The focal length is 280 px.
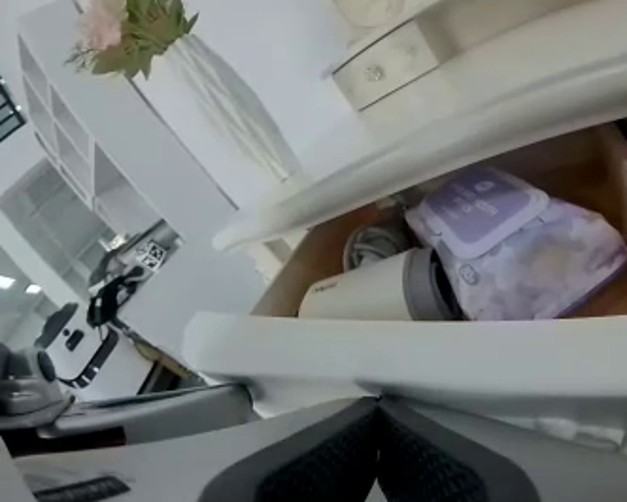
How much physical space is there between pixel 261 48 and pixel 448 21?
419 mm

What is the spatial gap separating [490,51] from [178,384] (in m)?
2.42

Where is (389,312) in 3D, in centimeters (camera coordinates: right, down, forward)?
(4.7, 3.9, 17.0)

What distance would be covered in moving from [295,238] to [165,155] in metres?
0.91

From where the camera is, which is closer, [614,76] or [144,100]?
[614,76]

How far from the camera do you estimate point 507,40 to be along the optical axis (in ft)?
0.77

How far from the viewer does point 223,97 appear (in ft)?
0.97

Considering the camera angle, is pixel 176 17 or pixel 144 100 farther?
pixel 144 100

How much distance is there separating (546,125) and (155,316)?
114.6cm

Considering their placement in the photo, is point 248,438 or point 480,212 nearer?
point 248,438

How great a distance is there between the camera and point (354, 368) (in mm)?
114

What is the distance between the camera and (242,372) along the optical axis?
0.520ft

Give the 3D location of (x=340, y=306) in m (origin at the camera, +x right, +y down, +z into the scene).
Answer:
(0.019, 0.040, 0.203)

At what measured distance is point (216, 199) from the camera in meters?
1.14

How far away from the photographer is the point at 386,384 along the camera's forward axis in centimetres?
10.3

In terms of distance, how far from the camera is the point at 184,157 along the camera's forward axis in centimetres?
107.4

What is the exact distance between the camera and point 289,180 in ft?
1.03
